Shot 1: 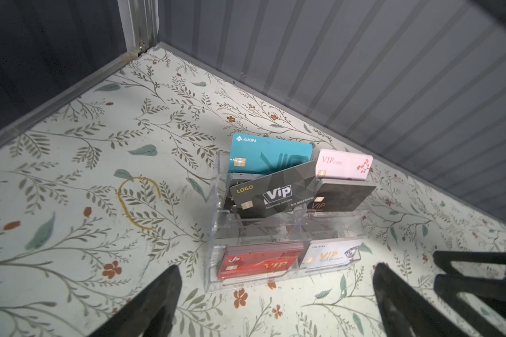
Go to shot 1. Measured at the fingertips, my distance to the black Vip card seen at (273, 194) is 0.107 m.
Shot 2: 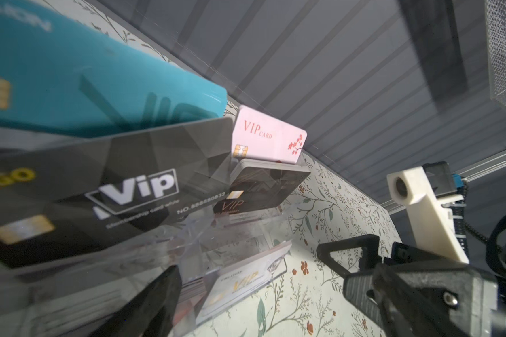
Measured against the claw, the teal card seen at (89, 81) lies left.
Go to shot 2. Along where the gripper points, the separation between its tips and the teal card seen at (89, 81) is 0.008 m.
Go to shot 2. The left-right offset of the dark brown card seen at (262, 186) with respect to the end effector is 0.009 m left.
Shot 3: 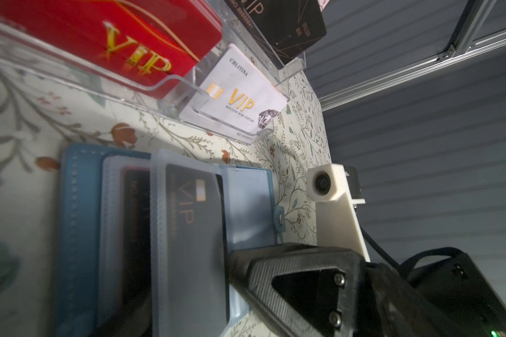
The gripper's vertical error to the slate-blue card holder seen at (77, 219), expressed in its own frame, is 0.038 m up.
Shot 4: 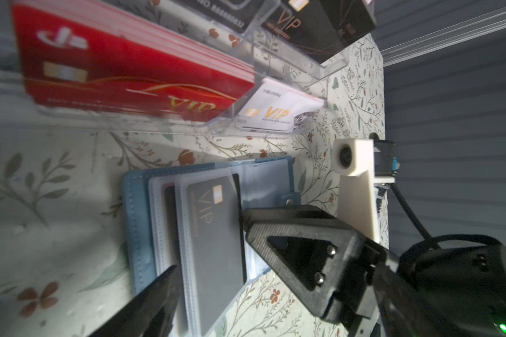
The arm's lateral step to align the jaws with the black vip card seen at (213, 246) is 0.041 m left.
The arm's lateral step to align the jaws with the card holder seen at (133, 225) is 0.075 m left.
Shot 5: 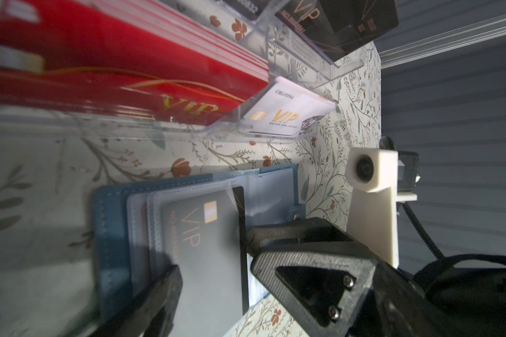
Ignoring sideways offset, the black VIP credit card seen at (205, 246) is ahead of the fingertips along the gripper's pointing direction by 0.023 m.
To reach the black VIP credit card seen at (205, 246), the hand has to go left.
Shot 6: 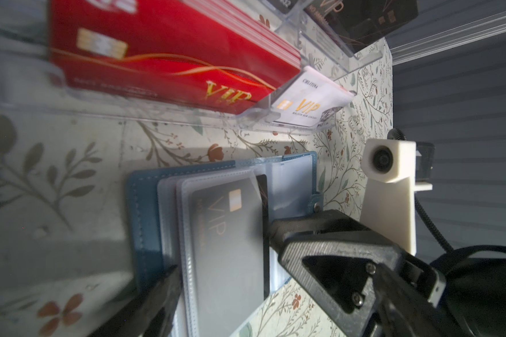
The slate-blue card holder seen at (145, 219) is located 0.065 m from the end effector's fingertips.
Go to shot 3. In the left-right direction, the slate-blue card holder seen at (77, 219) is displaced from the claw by 0.074 m left.
